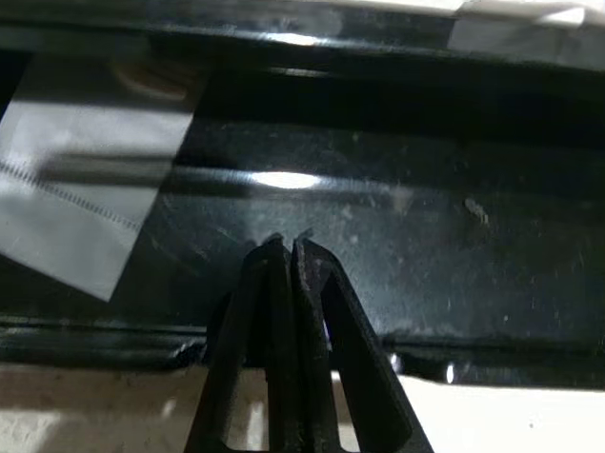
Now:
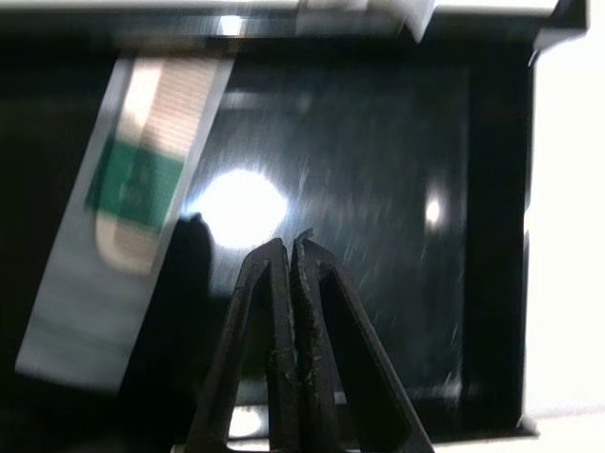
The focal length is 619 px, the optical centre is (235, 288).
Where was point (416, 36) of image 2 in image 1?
out of view
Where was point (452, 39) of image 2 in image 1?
out of view
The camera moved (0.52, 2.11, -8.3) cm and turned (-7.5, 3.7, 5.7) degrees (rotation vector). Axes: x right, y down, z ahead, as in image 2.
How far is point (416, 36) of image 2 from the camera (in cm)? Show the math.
Same point in image 1: out of view, so can't triangulate
Depth by eye ≈ 17.1 cm
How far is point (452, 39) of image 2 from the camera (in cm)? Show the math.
Same point in image 1: out of view, so can't triangulate
Depth by eye ≈ 18.5 cm
